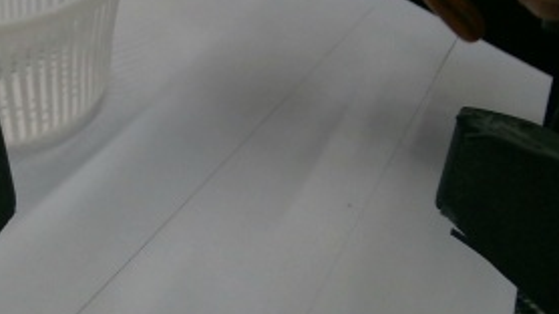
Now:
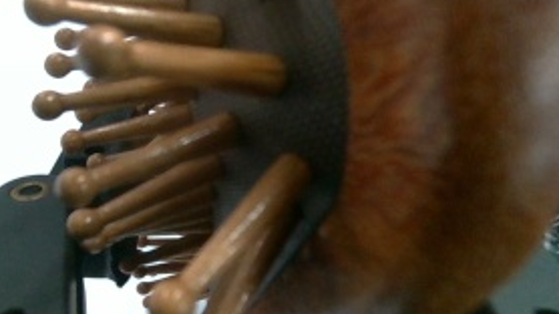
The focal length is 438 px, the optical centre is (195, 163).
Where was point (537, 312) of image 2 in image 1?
moved
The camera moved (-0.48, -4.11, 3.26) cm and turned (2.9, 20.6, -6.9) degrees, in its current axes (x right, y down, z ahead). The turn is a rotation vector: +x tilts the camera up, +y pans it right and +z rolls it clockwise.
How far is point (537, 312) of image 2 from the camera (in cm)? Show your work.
Same point in image 1: it moved, so can't triangulate
Depth by eye: about 5.8 cm
